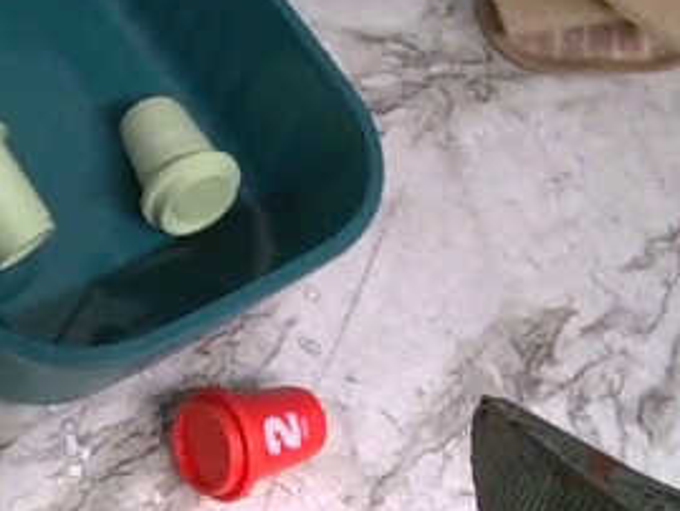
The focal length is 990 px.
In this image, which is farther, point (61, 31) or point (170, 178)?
point (61, 31)

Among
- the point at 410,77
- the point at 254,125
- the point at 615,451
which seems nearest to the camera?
the point at 254,125

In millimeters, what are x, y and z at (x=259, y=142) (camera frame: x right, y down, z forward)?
(-31, -42, 374)

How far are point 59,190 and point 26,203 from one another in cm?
4.3

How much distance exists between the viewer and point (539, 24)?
0.474 metres

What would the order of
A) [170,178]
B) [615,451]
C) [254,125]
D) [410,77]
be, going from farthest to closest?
[410,77]
[615,451]
[254,125]
[170,178]

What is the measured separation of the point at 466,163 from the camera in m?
0.446

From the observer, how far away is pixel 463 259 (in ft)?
1.372

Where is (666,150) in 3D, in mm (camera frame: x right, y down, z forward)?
(156, -50, 509)

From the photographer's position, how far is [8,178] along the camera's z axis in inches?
11.87

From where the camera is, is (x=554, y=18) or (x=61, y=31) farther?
(x=554, y=18)

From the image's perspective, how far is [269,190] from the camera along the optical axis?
1.230 ft

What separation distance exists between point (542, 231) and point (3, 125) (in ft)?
0.761

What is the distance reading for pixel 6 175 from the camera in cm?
30.2

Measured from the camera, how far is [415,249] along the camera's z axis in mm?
410

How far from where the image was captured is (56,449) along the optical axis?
0.996 ft

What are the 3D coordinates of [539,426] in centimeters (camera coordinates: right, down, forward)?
(2.5, 2.2, 13.0)

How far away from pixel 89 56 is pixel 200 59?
44 mm

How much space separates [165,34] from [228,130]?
0.048m

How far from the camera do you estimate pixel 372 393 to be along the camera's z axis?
0.367 metres

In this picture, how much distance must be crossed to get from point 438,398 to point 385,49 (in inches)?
6.63

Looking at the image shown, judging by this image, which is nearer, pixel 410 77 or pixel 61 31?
pixel 61 31

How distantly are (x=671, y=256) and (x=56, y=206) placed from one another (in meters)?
0.281
